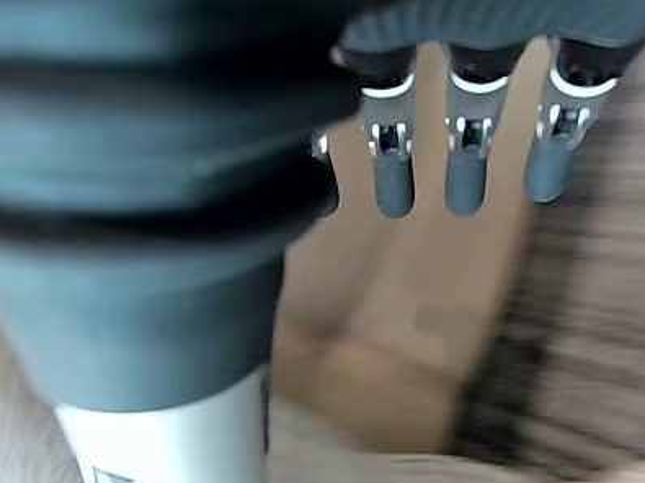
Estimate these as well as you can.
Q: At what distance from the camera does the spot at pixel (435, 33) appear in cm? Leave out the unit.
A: 7.5
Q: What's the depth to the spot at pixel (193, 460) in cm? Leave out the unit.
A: 6.2
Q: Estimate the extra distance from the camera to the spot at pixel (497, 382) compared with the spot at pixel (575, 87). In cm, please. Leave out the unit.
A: 23.9
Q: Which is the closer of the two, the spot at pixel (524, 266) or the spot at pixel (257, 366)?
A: spot at pixel (257, 366)
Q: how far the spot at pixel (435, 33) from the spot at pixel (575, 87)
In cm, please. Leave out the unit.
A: 7.7
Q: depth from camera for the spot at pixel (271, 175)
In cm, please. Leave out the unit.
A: 5.7
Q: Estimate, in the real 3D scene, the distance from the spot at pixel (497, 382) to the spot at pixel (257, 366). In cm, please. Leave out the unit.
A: 35.1
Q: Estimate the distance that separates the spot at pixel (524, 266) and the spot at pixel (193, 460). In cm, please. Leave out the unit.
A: 38.4
